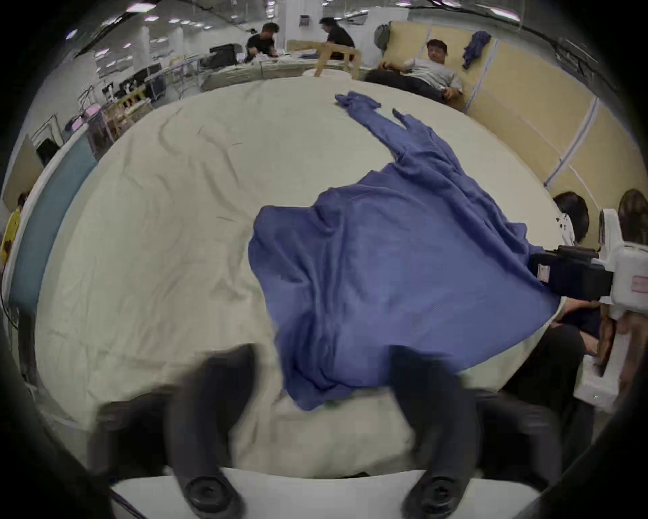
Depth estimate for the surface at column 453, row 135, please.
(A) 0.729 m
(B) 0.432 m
(B)
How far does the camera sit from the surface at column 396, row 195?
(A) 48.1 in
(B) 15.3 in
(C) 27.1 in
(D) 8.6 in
(D)
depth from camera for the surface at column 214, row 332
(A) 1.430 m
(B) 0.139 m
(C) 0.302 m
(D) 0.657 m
(B)
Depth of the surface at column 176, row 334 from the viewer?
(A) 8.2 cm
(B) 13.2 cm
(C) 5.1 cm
(B)
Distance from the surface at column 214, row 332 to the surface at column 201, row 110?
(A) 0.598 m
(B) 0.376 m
(A)
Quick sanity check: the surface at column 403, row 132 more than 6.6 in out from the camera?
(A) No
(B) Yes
(B)
